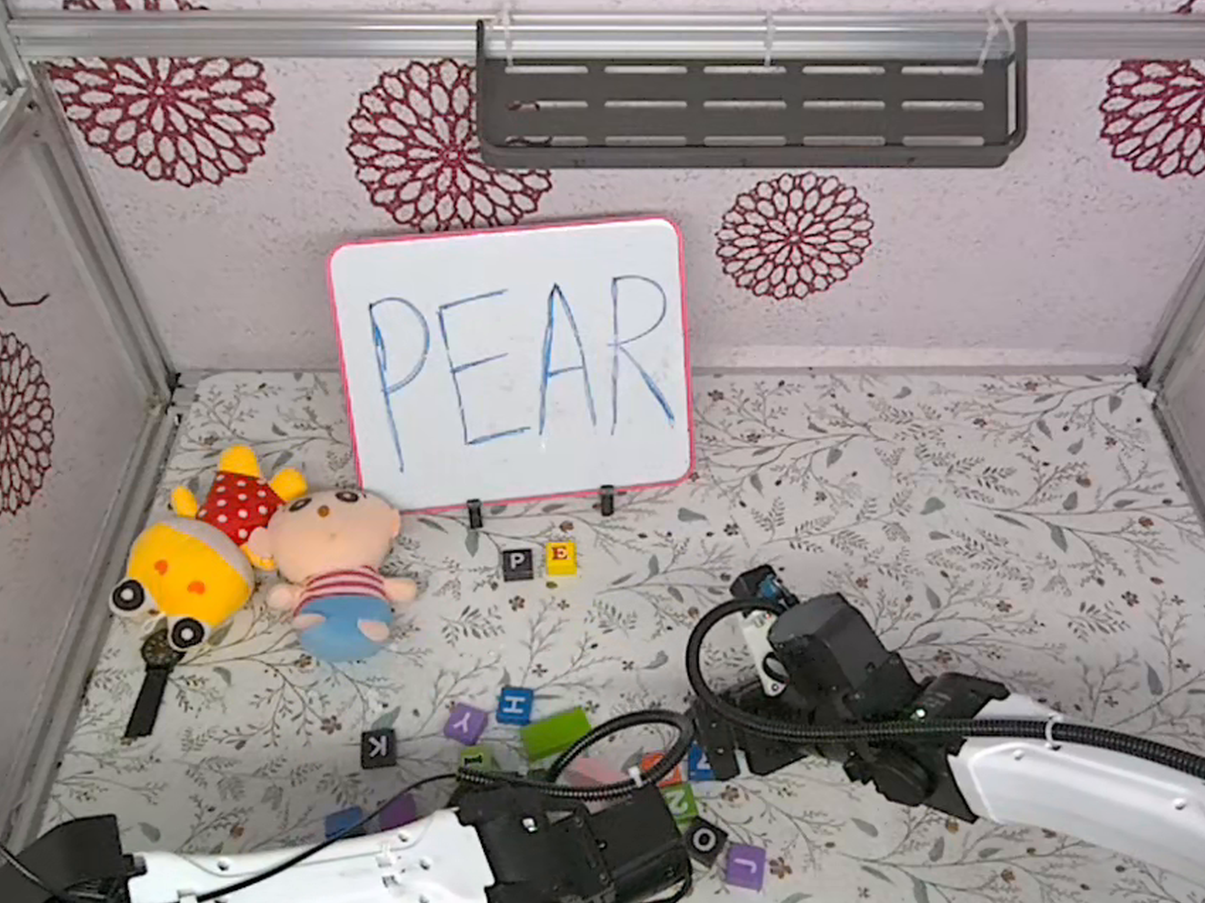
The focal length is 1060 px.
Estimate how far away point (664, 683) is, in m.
0.99
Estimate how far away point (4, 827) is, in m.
0.95
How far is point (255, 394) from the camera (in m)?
1.23
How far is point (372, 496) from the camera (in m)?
1.04
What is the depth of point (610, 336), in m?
1.06
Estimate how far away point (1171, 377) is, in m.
1.25
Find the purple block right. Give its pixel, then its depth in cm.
(749, 866), 86.7 cm
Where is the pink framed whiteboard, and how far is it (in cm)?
(518, 362), 106.2 cm
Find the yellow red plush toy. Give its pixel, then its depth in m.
(193, 570), 0.984 m
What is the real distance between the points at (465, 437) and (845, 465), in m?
0.41
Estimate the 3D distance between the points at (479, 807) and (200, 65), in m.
0.76
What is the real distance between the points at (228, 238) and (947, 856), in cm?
93.3
